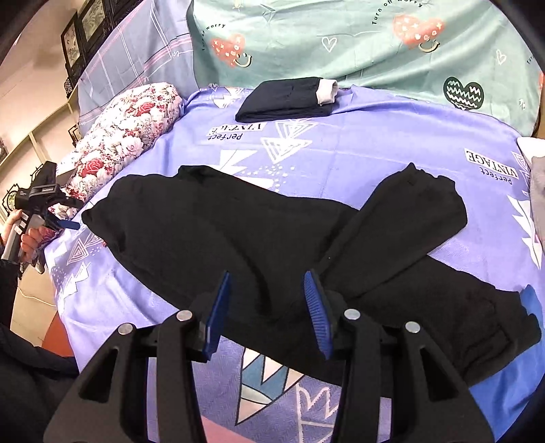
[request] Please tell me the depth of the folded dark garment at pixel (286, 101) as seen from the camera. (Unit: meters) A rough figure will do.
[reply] 0.42 m.
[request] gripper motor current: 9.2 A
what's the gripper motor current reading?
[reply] The gripper motor current reads 9.2 A.
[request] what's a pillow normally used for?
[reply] Resting your head on
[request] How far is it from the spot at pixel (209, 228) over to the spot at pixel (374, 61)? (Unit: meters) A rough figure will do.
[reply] 0.56 m.
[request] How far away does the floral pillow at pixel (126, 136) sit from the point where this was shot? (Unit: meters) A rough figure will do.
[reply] 0.52 m.
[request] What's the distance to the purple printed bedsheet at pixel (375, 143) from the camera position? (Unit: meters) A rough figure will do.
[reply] 0.32 m.
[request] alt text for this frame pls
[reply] Black clothes lying on a bed with a purple printed sheet, seen from between a gripper's fingers.
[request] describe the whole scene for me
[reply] A bed with a purple printed sheet has black cloth items spread and folded across it, with a floral pillow on the left and a pale green printed fabric at the back. Two dark gripper fingers reach in from the bottom edge. At the left, a person's hand holds a black handheld device.
